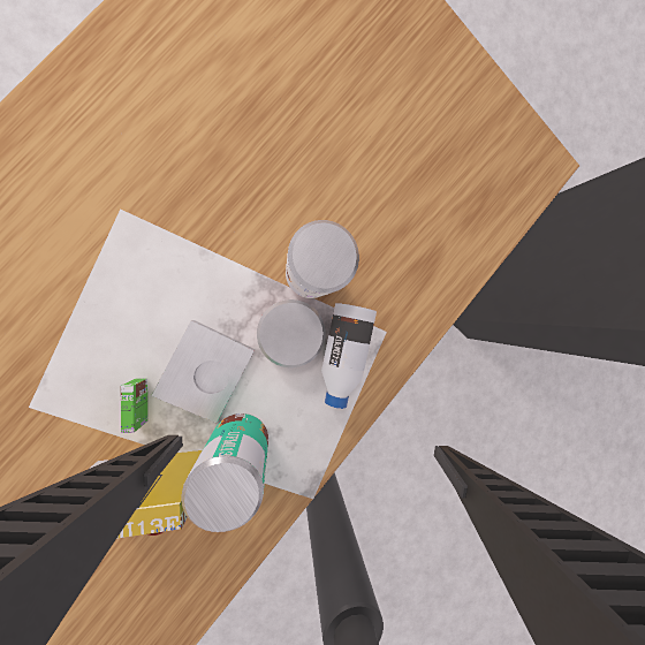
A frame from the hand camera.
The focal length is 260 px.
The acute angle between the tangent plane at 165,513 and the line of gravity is 90 deg.
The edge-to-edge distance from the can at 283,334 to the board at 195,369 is 0.4 inches.
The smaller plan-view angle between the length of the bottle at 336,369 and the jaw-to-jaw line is 81 deg.
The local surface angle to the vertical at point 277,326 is 90 deg.
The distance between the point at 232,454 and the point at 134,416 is 5.5 inches.
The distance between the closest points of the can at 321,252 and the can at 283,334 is 0.3 inches.
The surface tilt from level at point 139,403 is 90 deg.
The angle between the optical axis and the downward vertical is 9 deg.
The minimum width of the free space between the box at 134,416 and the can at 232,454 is 3.2 inches.
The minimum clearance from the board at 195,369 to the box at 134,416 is 0.3 inches.
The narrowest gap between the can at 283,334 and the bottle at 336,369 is 0.2 inches.
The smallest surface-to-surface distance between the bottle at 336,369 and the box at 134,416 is 8.6 inches.
